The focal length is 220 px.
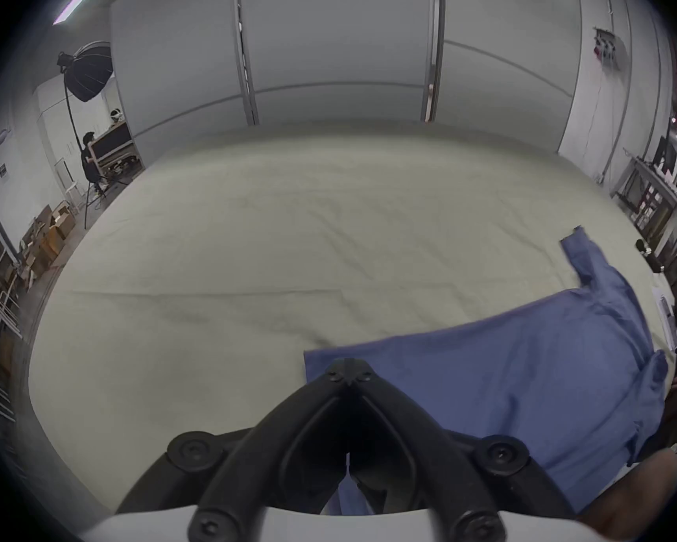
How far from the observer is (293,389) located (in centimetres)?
17.8

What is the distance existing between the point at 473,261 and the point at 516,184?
13.47 inches

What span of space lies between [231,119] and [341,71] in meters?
0.677

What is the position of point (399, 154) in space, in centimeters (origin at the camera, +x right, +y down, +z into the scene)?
(13.9, -27.3, 46.3)

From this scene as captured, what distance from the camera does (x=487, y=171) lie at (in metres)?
0.425

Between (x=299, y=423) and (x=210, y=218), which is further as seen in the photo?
(x=210, y=218)

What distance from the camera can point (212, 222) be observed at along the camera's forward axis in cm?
32.6

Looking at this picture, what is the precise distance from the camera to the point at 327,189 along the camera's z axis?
0.365m

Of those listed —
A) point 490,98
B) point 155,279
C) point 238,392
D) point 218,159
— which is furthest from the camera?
point 490,98

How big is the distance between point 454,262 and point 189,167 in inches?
26.71

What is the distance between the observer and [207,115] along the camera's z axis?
963 millimetres

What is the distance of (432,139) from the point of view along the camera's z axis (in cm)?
55.2

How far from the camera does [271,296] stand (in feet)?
0.784

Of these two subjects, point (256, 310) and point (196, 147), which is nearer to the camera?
point (256, 310)

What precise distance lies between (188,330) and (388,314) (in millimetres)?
222

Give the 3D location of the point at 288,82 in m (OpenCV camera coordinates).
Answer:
(-0.281, -0.990, 0.883)

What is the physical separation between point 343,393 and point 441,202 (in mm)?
347

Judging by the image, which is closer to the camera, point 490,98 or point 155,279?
point 155,279

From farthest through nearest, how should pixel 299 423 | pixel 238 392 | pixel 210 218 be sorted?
1. pixel 210 218
2. pixel 238 392
3. pixel 299 423

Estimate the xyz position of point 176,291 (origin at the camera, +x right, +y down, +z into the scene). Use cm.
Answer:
(-21.3, 2.8, 24.5)

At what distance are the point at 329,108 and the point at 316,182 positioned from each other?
3.151 feet

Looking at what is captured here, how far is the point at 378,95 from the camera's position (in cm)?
94.9

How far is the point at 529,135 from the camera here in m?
0.976
